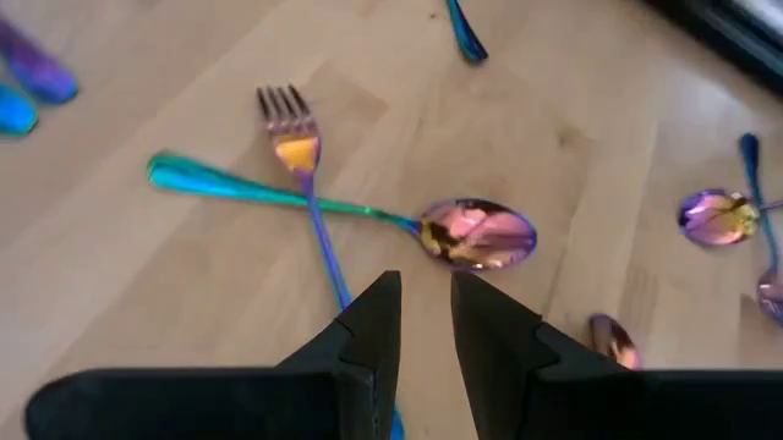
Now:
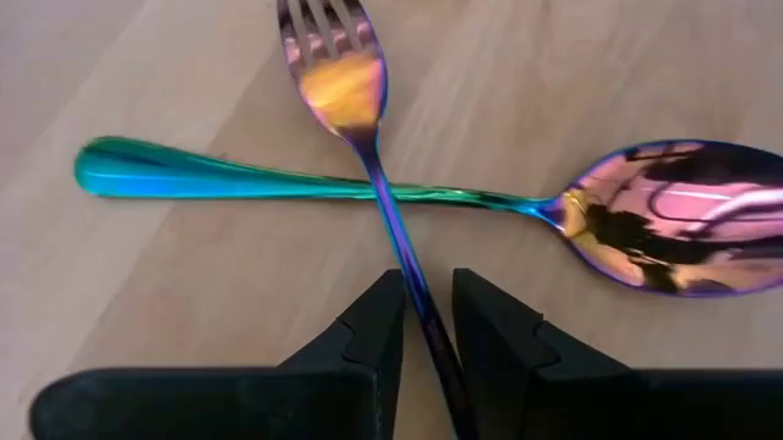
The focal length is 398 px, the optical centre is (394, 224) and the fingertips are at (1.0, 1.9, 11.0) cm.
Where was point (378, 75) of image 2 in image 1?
[315, 145]
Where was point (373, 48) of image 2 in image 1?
[314, 131]
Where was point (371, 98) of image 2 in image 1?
[311, 156]
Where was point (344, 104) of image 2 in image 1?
[296, 157]
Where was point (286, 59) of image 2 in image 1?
[266, 128]
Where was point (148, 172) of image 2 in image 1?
[191, 177]
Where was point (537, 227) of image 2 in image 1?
[406, 235]
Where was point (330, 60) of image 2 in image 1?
[290, 133]
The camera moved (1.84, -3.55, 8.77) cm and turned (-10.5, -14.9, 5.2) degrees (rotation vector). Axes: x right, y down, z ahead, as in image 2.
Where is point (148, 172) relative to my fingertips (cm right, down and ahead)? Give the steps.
Match in image 1: (191, 177)
Lens distortion: small
Corrected for the turn = (191, 177) rotated by (10.5, 14.9, -5.2) degrees = (298, 122)
Disparity in x = 298 - 148 = 150 px
Pixels from centre = 298 - 394 = -96 px
Depth = (focal length * move right - pixels from centre * move ahead) / disparity = (398 * 1.84 - (-96) * 8.77) / 150 = (732.32 - (-841.92)) / 150 = 1574.24 / 150 = 10.5 cm
Right of the camera = (x - centre x) * depth / focal length = (148 - 394) * 10.5 / 398 = -6.5 cm
Down from the camera = (y - centre y) * depth / focal length = (172 - 224) * 10.5 / 398 = -1.4 cm
From the fingertips = (right, down, depth) - fingertips = (-6.5, -1.4, 10.5) - (1.0, 1.9, 11.0) = (-7.5, -3.3, -0.5) cm
Between the fingers? no
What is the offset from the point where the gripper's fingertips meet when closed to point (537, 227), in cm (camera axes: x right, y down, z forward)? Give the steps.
Match in image 1: (406, 235)
Lens distortion: small
Corrected for the turn = (406, 235) rotated by (10.5, 14.9, -5.2) degrees = (511, 154)
Disparity in y = 154 - 227 = -73 px
Pixels from centre = 154 - 224 = -70 px
Depth = (focal length * move down - pixels from centre * move ahead) / disparity = (398 * (-3.55) - (-70) * 8.77) / (-73) = (-1412.9 - (-613.9)) / (-73) = -799 / (-73) = 10.9 cm
Right of the camera = (x - centre x) * depth / focal length = (537 - 394) * 10.9 / 398 = 3.9 cm
Down from the camera = (y - centre y) * depth / focal length = (227 - 224) * 10.9 / 398 = 0.1 cm
From the fingertips = (right, down, depth) - fingertips = (3.9, 0.1, 10.9) - (1.0, 1.9, 11.0) = (2.9, -1.8, -0.1) cm
Between the fingers? maybe
